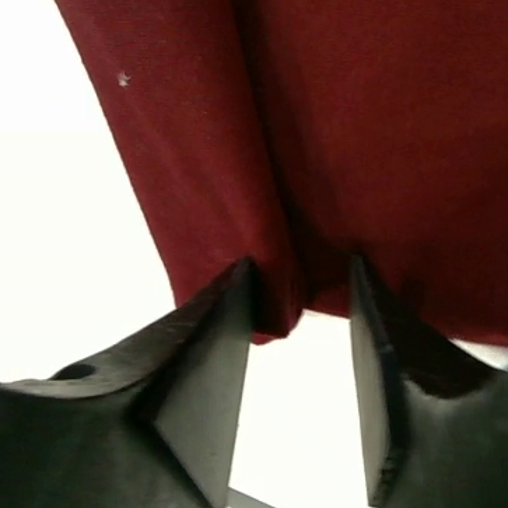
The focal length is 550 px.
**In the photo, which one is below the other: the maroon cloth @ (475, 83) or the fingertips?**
the fingertips

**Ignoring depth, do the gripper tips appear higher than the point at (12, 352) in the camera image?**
yes

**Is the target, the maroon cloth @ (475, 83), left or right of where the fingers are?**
right

